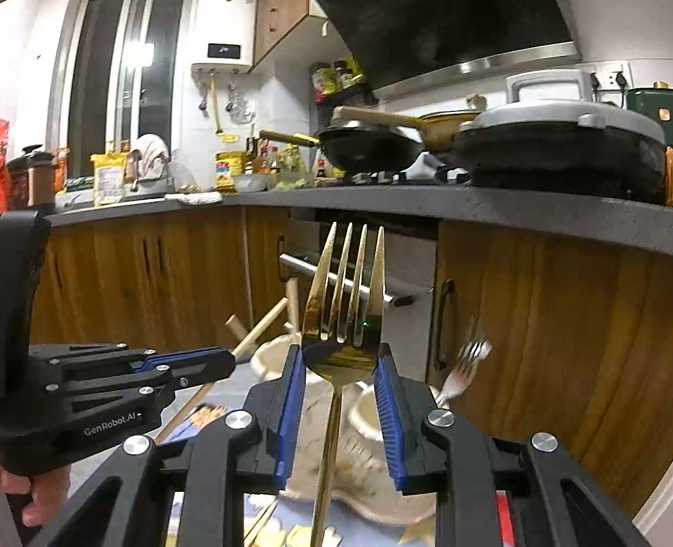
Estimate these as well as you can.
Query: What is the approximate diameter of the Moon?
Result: The Moon is approximately 3,475 kilometres in diameter.
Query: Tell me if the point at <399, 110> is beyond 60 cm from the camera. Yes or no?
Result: Yes.
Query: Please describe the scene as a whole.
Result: A black gripper with blue pads holds a gold fork upright in the foreground, while another black device marked "GenRobot.AI" is visible at the left, with part of a hand beneath it. Behind them, light-coloured dishes and utensils rest on a blue patterned surface in front of wooden cabinets. The dark countertop above holds pans, a large lidded appliance, bottles and packages.
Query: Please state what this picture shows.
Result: The picture shows a black gripper with blue pads holding a gold fork upright in a kitchen with wooden cabinets.
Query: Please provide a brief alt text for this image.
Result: Gripper holding a gold fork in a kitchen
